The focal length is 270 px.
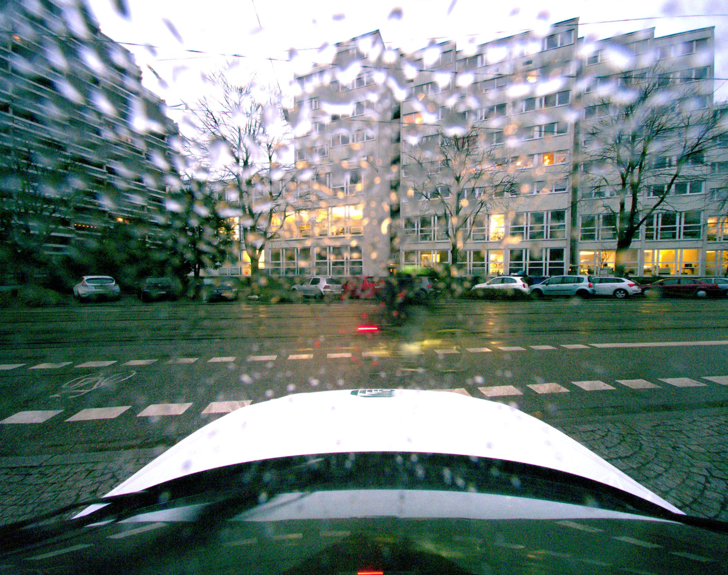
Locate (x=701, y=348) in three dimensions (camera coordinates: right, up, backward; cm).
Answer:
(668, -125, -547)

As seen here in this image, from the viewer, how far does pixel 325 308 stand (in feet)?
39.7

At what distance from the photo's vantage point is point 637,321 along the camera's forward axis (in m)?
8.51

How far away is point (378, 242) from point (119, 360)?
2447 centimetres

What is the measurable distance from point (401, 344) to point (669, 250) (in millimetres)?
44293

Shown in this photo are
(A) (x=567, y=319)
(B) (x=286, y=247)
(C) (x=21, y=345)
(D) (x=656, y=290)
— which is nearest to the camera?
(C) (x=21, y=345)

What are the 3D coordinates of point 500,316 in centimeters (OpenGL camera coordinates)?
(462, -107, -957)

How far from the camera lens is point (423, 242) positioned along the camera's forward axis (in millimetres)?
29956

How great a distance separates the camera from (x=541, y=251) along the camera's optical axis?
103 ft

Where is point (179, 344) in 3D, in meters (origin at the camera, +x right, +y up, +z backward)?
(-4.13, -1.26, -5.93)

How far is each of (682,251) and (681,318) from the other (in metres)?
28.9

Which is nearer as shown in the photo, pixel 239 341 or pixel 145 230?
pixel 239 341

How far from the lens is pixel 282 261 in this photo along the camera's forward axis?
30769mm

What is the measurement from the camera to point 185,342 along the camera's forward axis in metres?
6.02

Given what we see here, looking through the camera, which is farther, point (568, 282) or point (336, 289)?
point (568, 282)

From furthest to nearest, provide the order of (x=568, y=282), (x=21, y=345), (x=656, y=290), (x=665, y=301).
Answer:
(x=656, y=290) → (x=568, y=282) → (x=665, y=301) → (x=21, y=345)

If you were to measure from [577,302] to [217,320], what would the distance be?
1750 cm

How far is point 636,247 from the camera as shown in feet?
91.7

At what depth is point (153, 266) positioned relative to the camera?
22.2m

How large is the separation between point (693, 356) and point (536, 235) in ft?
100

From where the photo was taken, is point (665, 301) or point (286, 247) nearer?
point (665, 301)

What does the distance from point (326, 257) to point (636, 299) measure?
24.7 metres

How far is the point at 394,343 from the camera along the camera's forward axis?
13.4ft
